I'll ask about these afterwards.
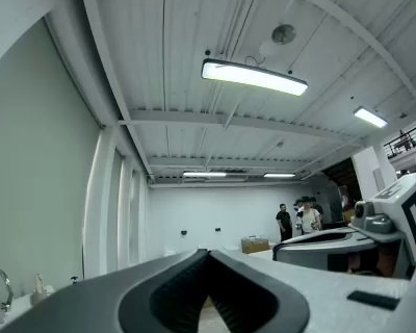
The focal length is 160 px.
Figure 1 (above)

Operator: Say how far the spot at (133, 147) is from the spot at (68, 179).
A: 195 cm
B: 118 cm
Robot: A
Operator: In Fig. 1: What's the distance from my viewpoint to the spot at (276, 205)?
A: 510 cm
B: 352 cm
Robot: A
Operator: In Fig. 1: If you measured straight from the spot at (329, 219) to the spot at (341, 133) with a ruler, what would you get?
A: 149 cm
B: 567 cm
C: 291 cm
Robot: C
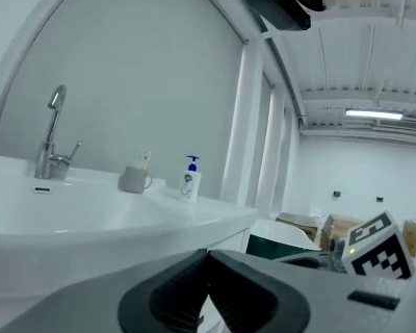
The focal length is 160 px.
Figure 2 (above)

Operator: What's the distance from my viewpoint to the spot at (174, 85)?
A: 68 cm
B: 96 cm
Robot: B
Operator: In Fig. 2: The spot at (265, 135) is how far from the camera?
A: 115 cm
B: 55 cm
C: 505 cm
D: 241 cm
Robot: D
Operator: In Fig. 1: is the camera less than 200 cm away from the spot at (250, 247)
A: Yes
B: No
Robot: B
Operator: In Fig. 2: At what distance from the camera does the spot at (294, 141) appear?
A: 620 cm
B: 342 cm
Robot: B
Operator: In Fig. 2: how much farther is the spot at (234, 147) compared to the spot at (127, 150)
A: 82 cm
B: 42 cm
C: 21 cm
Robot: A
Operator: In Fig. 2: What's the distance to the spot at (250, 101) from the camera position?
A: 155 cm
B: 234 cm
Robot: A
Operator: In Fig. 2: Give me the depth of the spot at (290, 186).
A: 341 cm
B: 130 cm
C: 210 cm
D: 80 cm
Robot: A
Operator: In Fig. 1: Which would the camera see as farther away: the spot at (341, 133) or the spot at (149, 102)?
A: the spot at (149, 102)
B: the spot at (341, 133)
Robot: B
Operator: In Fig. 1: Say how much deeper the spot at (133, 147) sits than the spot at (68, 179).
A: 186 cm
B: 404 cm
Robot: A
